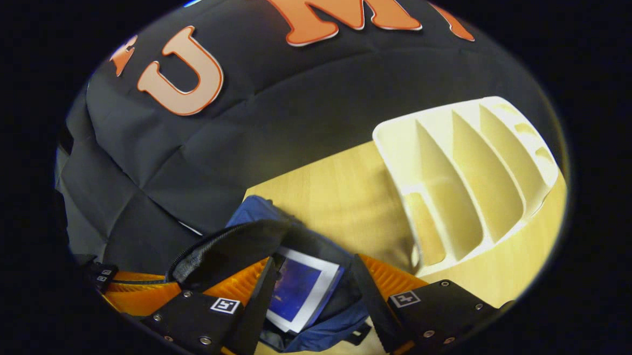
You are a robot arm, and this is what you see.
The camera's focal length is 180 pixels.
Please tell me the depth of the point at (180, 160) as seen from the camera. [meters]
0.484
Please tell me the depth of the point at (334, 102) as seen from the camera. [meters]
0.414
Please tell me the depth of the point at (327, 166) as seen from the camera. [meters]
0.543
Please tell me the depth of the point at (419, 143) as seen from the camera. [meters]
0.269
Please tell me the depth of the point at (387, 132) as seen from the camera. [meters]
0.254
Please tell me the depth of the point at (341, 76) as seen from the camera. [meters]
0.350
